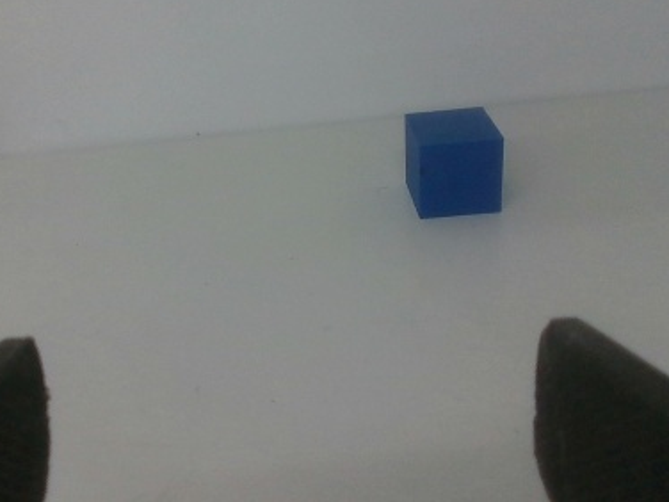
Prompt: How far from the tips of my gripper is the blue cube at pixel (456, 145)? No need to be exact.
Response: 37 centimeters

